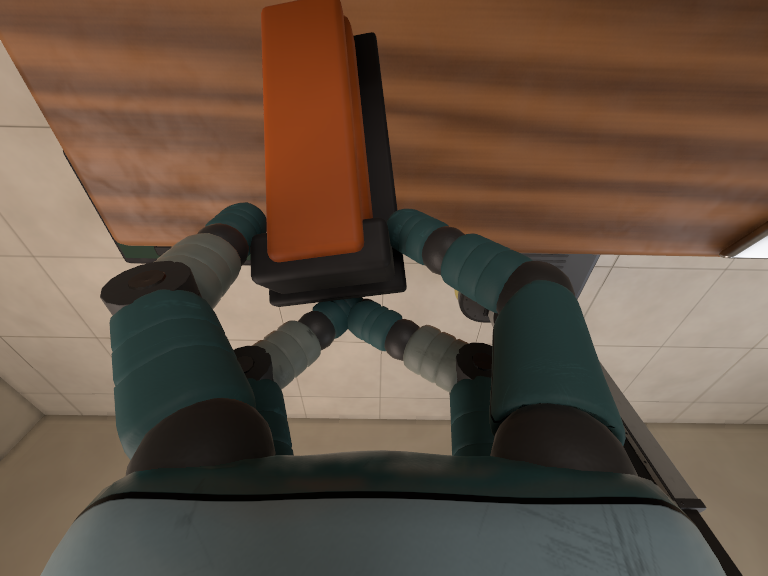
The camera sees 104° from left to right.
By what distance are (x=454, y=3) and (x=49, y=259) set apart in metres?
1.836

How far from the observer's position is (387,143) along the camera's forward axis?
0.426 feet

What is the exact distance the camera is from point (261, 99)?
28.5cm

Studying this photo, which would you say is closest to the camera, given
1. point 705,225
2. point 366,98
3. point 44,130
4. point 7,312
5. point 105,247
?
point 366,98

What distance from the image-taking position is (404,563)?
1.05 inches

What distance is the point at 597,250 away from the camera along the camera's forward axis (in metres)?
0.383

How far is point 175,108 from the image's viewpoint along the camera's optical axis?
0.951ft

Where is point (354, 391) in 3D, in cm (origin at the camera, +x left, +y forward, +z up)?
(18.2, 187.1, -63.9)

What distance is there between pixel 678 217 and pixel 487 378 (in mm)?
423

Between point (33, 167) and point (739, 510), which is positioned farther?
point (739, 510)

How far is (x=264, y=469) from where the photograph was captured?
0.122 feet

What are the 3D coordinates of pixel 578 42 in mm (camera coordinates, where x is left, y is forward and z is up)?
(-167, 260, 211)

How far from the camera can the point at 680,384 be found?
1.823 meters

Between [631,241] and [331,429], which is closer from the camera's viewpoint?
[631,241]

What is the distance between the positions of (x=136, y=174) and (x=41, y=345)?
2086 mm

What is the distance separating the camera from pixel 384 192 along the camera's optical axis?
0.411ft

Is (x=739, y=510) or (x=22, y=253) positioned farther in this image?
(x=739, y=510)

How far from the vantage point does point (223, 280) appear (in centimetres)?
8.5

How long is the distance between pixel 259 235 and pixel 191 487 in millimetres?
84

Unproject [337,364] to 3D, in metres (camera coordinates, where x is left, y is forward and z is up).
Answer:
(0.264, 1.718, -0.434)

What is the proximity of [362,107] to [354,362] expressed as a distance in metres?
1.658

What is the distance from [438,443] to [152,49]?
2.131 metres

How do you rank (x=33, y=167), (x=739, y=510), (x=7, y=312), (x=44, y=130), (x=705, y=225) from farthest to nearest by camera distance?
(x=739, y=510), (x=7, y=312), (x=33, y=167), (x=44, y=130), (x=705, y=225)
